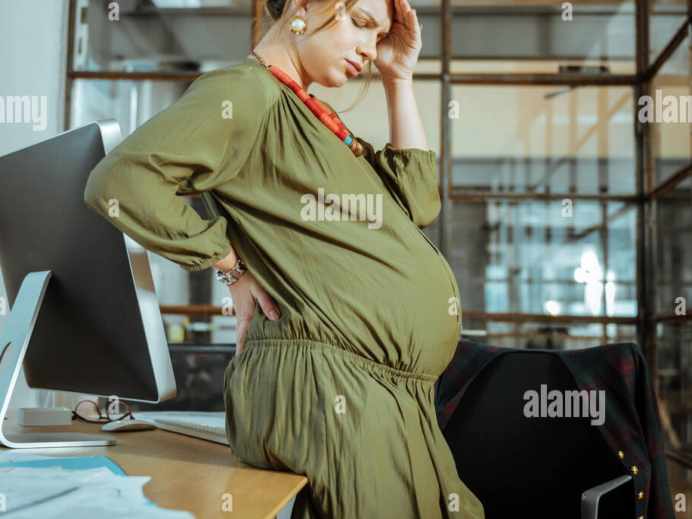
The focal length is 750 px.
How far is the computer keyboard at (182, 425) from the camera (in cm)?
117.9
